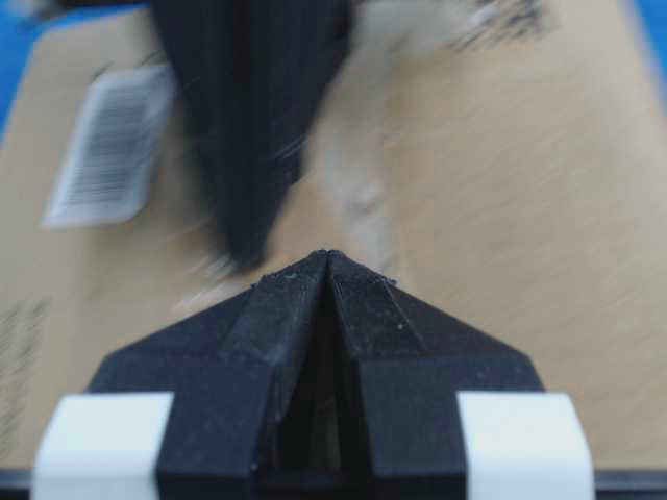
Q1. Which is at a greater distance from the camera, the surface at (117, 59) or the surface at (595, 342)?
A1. The surface at (117, 59).

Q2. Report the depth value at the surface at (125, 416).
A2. About 2.6 inches.

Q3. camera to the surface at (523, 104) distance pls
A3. About 7.6 inches.

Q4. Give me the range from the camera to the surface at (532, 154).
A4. About 7.2 inches.

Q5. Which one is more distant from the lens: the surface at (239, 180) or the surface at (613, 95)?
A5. The surface at (613, 95).

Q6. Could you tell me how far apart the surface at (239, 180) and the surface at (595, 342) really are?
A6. About 3.4 inches.

